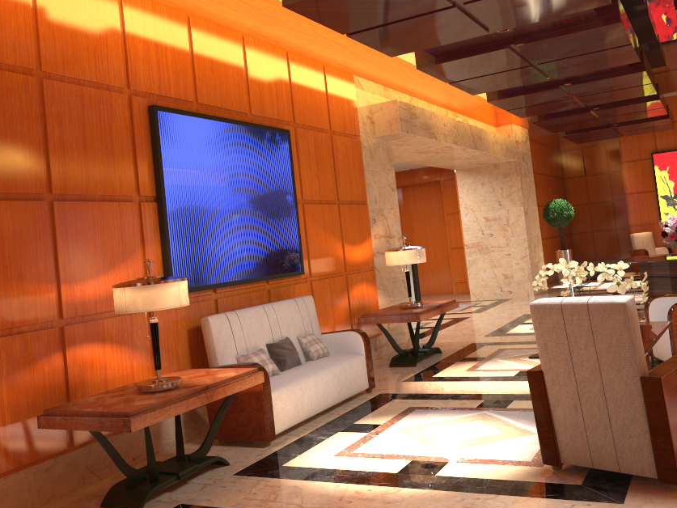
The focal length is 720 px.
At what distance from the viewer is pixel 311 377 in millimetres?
5766

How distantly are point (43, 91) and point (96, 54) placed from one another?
589 mm

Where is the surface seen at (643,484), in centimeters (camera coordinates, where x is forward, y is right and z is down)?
(375, 154, 116)

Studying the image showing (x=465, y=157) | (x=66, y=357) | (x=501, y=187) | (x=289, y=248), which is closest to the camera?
(x=66, y=357)

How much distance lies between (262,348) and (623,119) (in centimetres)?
1087

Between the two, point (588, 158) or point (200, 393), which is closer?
point (200, 393)

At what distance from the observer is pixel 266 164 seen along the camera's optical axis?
6.68m

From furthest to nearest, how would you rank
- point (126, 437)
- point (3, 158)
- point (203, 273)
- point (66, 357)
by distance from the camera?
1. point (203, 273)
2. point (126, 437)
3. point (66, 357)
4. point (3, 158)

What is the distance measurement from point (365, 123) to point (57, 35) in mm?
4884

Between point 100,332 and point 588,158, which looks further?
point 588,158

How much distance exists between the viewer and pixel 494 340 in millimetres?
9169

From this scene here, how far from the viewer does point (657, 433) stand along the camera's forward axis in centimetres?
359

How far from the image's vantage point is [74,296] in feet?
15.1

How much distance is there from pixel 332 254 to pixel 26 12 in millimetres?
4184

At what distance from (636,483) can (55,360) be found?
3.37 meters

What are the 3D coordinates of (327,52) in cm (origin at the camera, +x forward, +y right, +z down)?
(819, -13, -234)

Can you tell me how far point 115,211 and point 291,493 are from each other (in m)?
2.27

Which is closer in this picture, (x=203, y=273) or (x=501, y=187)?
(x=203, y=273)

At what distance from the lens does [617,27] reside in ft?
23.7

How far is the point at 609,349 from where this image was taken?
3.68 m

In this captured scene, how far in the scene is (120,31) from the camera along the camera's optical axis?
205 inches

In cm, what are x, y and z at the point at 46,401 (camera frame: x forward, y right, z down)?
(436, -178, 90)

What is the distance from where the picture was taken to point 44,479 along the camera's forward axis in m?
4.36
